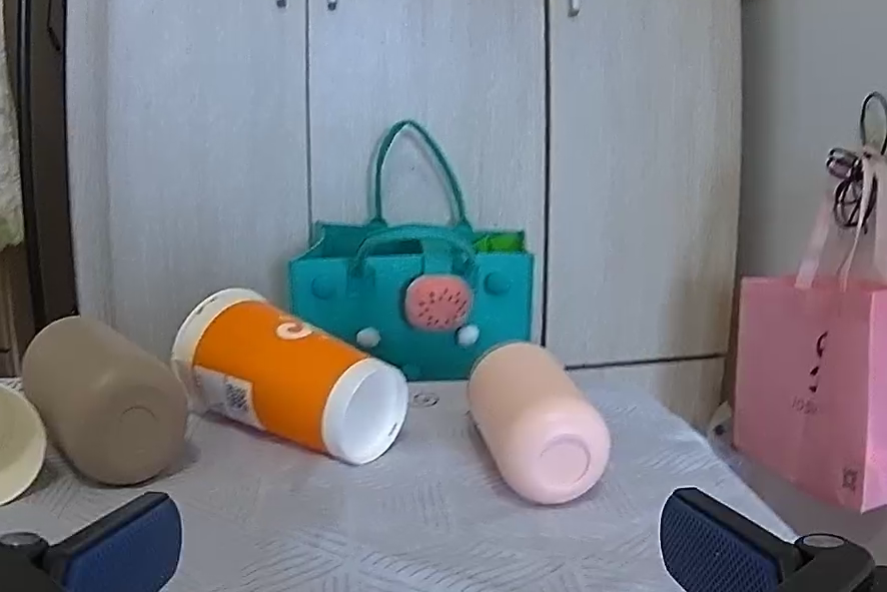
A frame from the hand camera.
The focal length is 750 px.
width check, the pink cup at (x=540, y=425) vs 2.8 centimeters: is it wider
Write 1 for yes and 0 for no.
1

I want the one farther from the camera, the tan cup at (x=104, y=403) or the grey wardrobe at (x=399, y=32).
I'd go with the grey wardrobe.

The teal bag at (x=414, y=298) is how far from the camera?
Close to 84.3 centimeters.

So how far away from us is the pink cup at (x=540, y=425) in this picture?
I'd say 35.2 centimeters.

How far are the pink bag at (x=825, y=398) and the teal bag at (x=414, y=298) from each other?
Close to 50.8 centimeters.

